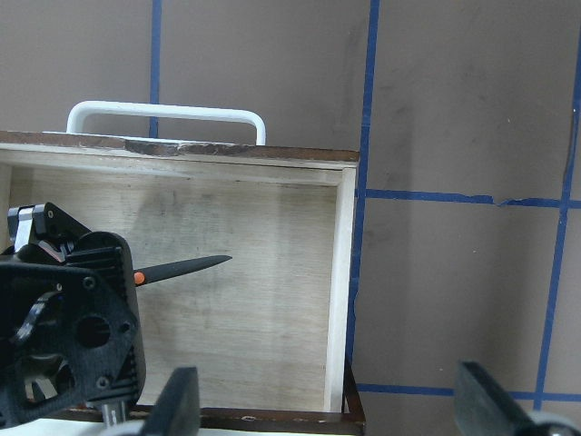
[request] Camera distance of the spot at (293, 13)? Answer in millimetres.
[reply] That's 465 mm.
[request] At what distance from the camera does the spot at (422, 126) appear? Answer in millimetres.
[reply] Its depth is about 477 mm.
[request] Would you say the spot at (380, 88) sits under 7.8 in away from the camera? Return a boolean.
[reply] false
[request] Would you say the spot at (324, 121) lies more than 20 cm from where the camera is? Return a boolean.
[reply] true
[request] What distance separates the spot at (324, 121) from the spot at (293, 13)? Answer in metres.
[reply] 0.123 m
